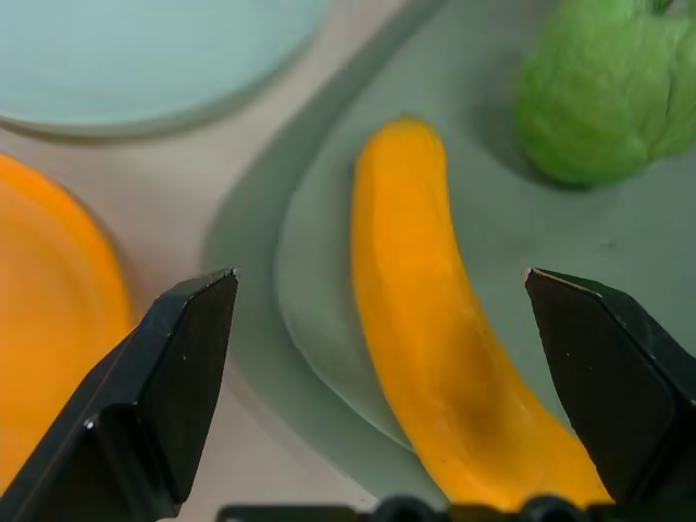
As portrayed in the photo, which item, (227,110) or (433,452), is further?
(227,110)

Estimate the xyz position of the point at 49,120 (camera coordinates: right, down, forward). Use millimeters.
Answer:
(-115, -55, 164)

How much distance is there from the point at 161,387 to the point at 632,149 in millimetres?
154

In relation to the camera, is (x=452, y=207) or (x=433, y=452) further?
(x=452, y=207)

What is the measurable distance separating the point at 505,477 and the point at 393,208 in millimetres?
80

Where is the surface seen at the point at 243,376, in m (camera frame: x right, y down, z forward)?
(-0.034, 0.037, 0.139)

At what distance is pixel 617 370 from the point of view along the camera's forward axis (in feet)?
0.232

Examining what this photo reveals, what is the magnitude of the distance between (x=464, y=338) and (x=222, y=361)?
2.53 inches

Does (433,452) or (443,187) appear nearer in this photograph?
(433,452)

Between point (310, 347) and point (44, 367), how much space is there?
0.085 m

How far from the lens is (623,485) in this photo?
69 mm

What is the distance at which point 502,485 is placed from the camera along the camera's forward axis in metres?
0.105

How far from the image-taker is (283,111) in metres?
0.185

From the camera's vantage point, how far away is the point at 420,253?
0.128m

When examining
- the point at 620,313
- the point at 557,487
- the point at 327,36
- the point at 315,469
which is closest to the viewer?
the point at 620,313

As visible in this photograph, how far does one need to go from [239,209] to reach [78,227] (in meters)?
0.055

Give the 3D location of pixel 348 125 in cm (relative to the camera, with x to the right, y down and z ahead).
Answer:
(0.1, -5.8, 18.2)

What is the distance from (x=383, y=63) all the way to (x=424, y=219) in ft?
0.335

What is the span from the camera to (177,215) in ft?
0.534

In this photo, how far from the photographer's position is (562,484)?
0.103 m

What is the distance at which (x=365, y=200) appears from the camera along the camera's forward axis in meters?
0.140

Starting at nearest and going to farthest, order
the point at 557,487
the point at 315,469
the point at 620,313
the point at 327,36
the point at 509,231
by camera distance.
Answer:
the point at 620,313 → the point at 557,487 → the point at 315,469 → the point at 509,231 → the point at 327,36

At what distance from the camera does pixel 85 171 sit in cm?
17.0
